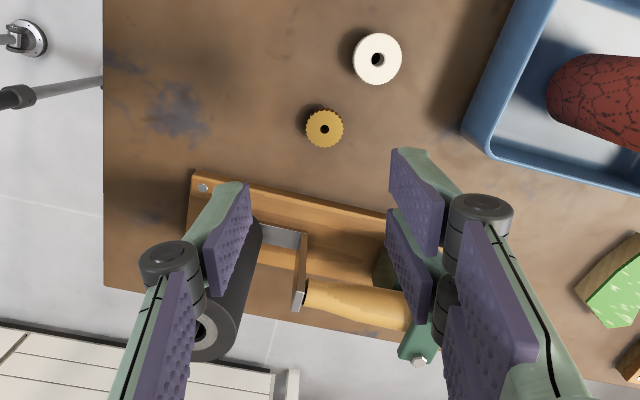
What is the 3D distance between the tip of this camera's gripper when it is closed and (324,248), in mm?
177

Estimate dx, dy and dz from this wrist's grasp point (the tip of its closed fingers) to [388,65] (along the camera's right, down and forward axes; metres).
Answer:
(0.046, -0.097, 0.106)

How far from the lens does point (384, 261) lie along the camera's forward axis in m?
0.288

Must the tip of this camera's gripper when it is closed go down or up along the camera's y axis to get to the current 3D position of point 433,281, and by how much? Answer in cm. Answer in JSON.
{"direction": "down", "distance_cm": 1.8}

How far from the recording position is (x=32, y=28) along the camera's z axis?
38.49 inches

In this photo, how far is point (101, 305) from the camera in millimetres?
1434

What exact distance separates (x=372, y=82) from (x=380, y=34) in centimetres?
3.0

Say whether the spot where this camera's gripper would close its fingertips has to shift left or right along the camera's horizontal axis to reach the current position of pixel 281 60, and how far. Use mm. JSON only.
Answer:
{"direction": "left", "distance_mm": 27}

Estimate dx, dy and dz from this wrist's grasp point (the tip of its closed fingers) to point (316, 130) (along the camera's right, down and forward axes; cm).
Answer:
(-0.2, -5.9, 12.9)

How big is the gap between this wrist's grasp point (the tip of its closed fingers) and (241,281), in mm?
102

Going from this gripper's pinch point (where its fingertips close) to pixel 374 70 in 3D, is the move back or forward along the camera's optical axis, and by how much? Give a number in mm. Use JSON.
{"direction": "forward", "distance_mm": 107}

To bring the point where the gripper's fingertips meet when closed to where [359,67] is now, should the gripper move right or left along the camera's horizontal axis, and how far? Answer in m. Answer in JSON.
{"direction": "right", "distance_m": 0.026}

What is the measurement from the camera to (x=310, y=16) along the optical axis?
0.240 meters

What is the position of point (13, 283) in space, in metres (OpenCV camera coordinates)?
(-1.200, 0.327, 1.385)

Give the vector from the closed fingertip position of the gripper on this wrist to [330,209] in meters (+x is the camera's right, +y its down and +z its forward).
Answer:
(0.009, 0.000, 0.158)

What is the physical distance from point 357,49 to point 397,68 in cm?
3.0

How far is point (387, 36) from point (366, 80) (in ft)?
0.097

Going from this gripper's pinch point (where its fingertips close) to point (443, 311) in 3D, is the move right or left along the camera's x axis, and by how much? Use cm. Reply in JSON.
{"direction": "right", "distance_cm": 3.5}

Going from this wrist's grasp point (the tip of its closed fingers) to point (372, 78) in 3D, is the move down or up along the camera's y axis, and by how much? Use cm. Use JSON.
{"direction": "up", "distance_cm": 9.0}

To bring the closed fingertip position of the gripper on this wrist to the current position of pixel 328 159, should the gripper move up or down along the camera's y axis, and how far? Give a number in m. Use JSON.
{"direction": "up", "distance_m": 0.040}
